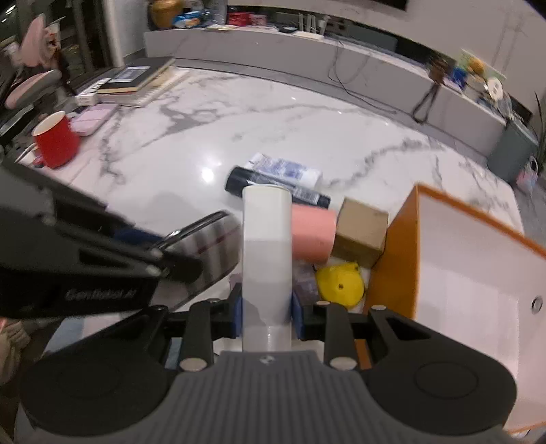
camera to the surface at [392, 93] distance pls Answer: 137.9 cm.
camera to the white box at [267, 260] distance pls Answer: 12.4 cm.
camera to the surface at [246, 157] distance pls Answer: 40.1 cm.
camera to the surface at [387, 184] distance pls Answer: 38.5 cm.
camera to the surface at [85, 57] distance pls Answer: 160.3 cm.
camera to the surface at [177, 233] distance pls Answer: 16.4 cm.
